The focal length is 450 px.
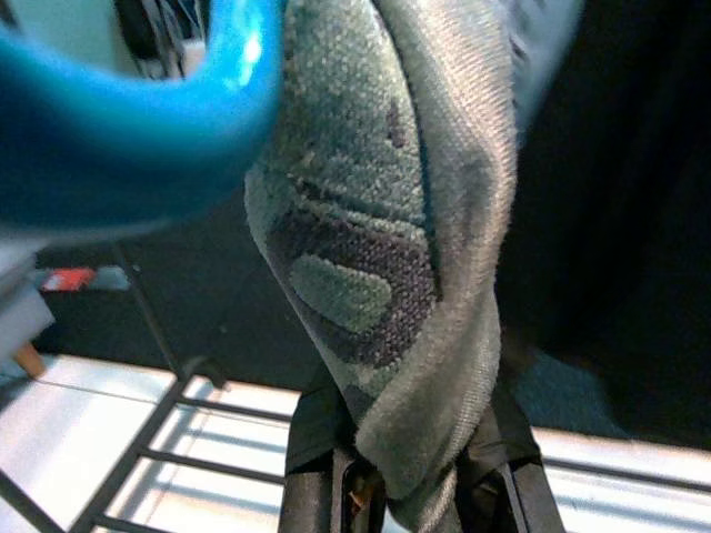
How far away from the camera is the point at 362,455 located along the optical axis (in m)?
0.065

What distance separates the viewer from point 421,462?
63 millimetres

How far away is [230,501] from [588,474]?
57.2cm

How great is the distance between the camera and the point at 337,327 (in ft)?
0.197

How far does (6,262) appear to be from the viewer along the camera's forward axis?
797 mm

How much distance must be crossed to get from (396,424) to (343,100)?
0.042 m

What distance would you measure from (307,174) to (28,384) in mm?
1180

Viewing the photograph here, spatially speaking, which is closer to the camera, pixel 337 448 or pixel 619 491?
pixel 337 448

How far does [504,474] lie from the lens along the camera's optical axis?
62 mm

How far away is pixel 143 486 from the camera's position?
75.8cm

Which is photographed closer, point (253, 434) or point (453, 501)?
point (453, 501)

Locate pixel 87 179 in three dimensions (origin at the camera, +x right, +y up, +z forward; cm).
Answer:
(-3.0, 0.9, 4.9)

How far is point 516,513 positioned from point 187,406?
0.918 metres

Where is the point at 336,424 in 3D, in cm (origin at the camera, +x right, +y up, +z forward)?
(-0.3, -2.5, 6.8)

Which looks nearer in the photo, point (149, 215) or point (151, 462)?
point (149, 215)

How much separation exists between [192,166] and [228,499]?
2.678 ft

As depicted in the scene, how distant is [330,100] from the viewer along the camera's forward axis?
5.4 cm

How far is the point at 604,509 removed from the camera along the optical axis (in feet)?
2.229

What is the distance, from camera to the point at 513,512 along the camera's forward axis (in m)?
0.062

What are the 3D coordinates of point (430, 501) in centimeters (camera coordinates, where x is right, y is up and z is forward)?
(1.1, -3.5, 6.6)
